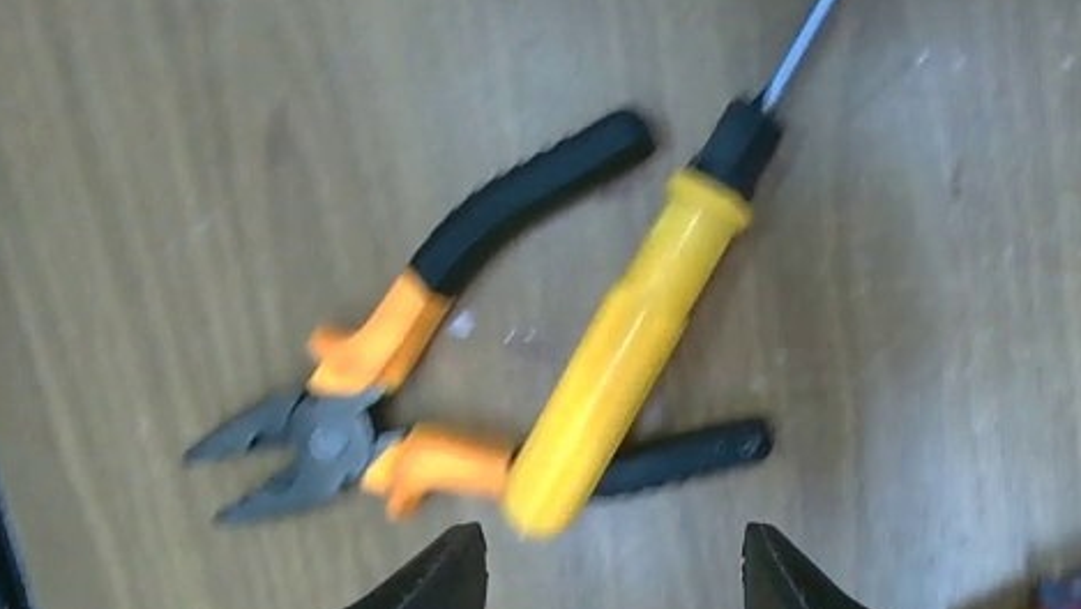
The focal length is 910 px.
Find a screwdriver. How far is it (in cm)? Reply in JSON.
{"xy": [635, 331], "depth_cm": 18.2}
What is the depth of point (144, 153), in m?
0.218
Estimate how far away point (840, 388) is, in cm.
19.9
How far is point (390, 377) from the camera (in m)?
0.207
